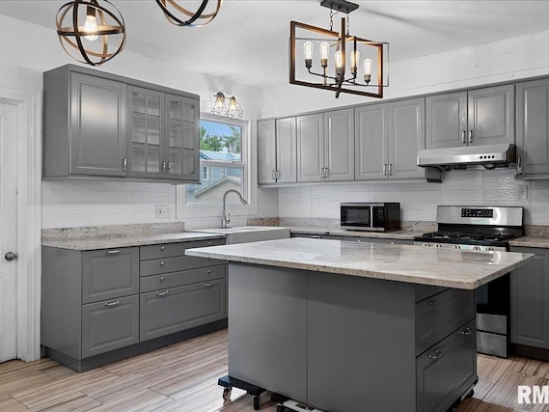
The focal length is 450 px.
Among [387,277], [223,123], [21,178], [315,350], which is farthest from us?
[223,123]

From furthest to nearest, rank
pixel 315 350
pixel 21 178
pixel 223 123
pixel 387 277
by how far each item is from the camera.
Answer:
pixel 223 123
pixel 21 178
pixel 315 350
pixel 387 277

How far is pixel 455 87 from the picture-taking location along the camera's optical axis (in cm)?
417

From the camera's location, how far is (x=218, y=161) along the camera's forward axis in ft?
17.4

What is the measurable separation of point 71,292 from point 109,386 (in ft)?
2.53

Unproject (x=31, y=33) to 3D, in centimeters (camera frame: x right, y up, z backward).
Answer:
(-197, 140, -371)

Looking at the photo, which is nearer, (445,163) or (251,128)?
(445,163)

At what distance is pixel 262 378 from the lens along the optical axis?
2.72m

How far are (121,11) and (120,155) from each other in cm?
114

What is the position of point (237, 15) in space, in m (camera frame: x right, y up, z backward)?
(-0.28, 1.48, -3.52)

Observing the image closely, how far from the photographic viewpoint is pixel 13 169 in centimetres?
365

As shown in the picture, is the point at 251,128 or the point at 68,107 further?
the point at 251,128

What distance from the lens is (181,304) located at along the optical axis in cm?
403

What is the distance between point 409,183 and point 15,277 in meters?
3.75

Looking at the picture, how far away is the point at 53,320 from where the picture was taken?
11.8ft

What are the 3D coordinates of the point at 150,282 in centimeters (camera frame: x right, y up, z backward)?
(-104, -64, -380)

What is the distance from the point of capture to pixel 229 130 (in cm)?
550

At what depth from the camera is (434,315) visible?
229 centimetres

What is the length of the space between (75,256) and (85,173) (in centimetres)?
67

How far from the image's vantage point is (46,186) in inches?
148

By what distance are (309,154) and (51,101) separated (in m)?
2.70

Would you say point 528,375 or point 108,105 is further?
point 108,105

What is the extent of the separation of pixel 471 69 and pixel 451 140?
676 millimetres
